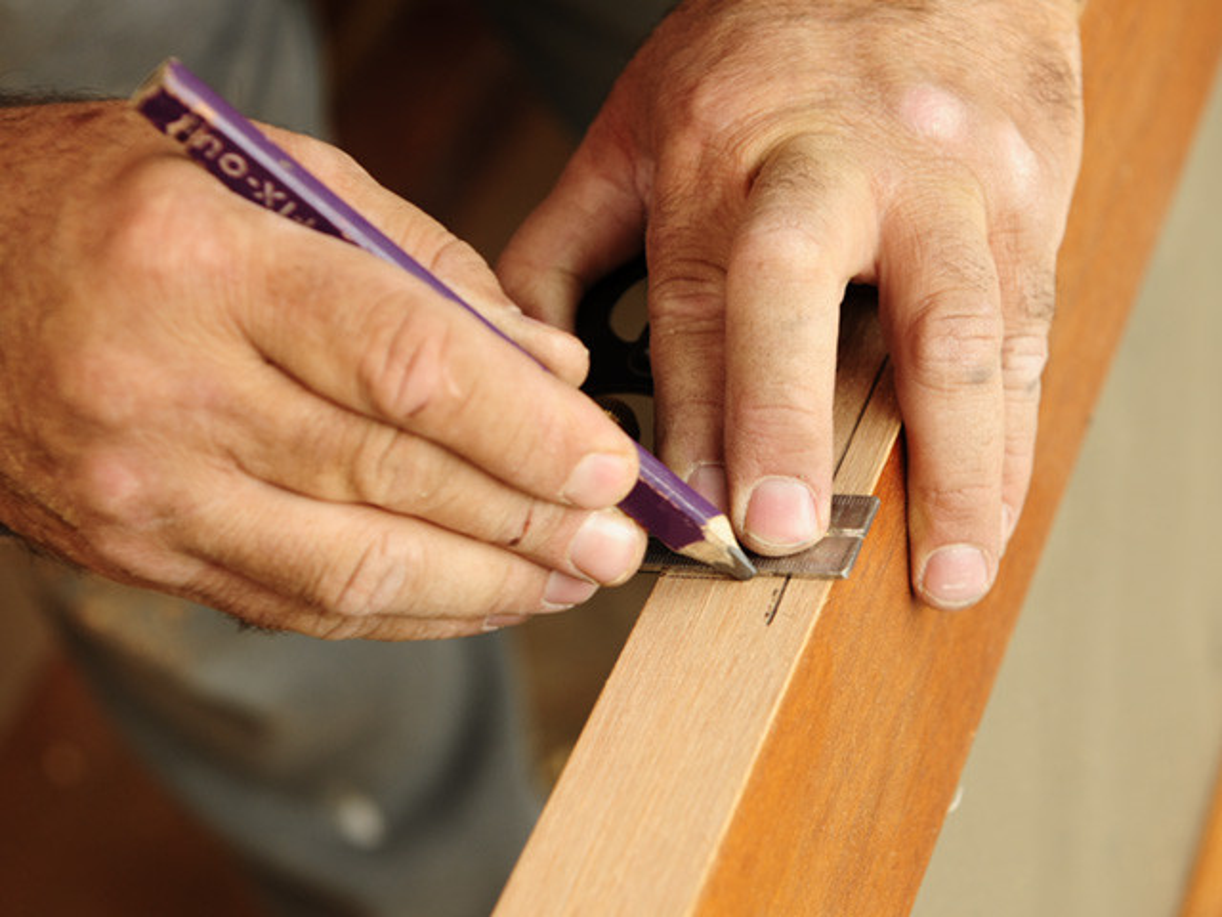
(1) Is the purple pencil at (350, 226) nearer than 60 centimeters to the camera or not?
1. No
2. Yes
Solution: 2. Yes
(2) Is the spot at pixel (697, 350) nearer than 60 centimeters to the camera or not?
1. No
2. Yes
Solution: 2. Yes
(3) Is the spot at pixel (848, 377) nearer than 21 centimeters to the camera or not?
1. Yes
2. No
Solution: 2. No
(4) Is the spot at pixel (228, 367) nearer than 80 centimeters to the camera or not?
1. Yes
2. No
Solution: 1. Yes
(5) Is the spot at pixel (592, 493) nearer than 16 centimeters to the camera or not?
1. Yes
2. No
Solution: 2. No
